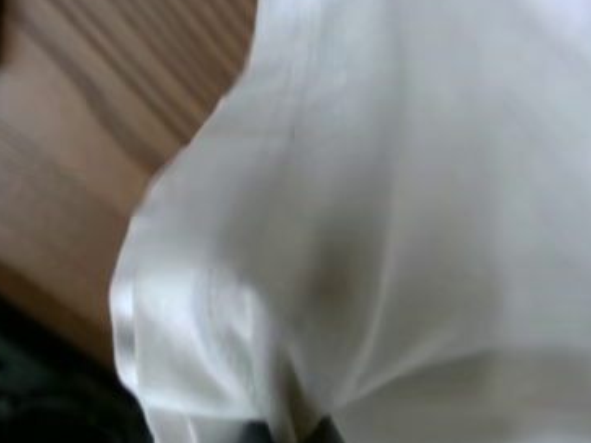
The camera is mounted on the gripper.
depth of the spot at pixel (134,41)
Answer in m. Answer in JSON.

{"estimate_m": 0.230}

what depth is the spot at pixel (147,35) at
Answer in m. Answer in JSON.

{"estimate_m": 0.229}

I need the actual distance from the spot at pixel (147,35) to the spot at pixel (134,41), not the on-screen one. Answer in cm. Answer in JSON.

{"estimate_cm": 0.6}

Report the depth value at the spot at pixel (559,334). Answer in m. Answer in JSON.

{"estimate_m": 0.263}

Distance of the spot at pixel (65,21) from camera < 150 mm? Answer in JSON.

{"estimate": false}

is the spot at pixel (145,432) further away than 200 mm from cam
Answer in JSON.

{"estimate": true}

